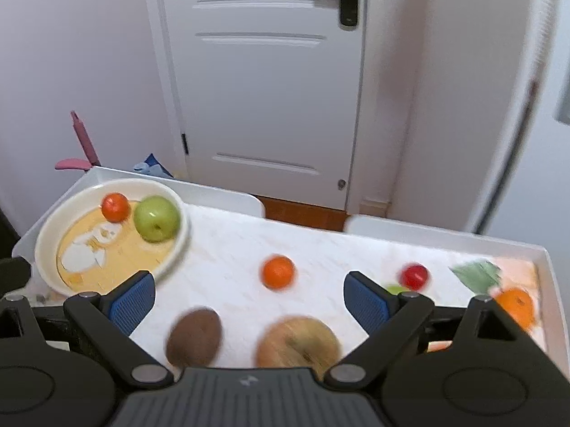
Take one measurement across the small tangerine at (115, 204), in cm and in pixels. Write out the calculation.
Real span ≈ 4.0 cm
Edges: (115, 192), (115, 223)
Apparent span = 223 − 192 = 31 px
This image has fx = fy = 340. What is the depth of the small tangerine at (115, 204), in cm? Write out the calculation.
Depth = focal length × real span / apparent span = 340 × 4.0 / 31 = 43.9 cm
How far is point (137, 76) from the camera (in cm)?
121.7
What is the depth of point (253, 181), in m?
1.575
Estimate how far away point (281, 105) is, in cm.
127.3
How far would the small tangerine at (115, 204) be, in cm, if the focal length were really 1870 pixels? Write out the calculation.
Depth = focal length × real span / apparent span = 1870 × 4.0 / 31 = 241.3 cm
